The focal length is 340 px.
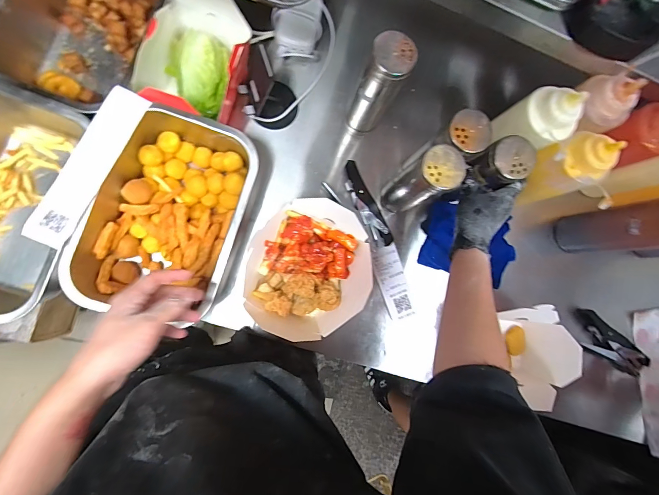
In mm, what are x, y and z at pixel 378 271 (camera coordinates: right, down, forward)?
(92, 45, 644)

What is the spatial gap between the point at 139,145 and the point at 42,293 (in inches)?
9.98

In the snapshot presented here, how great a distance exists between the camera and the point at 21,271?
22.26 inches

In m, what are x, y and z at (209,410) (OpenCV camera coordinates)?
(-0.124, 0.168, 0.352)

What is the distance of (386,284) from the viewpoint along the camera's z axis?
643 mm

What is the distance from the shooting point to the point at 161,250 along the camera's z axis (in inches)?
22.03

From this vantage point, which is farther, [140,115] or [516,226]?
[516,226]

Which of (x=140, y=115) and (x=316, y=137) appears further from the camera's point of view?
(x=316, y=137)

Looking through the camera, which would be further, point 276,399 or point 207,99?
point 207,99

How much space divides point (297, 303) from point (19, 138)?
0.530m

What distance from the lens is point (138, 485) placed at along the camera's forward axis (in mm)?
256

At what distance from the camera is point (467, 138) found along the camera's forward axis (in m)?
0.467

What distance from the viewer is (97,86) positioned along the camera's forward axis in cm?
58.3

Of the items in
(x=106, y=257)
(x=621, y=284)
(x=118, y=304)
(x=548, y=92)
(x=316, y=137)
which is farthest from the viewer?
(x=316, y=137)

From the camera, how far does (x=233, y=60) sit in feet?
1.621

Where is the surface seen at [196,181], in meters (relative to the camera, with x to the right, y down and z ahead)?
(-0.219, -0.109, 0.559)

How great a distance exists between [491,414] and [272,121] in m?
0.553

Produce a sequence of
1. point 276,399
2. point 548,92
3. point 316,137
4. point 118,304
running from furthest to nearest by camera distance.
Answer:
point 316,137 > point 548,92 > point 276,399 > point 118,304

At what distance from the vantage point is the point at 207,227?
21.77 inches

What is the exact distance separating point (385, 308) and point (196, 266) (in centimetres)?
33.9

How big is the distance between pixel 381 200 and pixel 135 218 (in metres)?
0.431

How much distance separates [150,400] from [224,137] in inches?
14.98

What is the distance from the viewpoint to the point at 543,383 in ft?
2.014
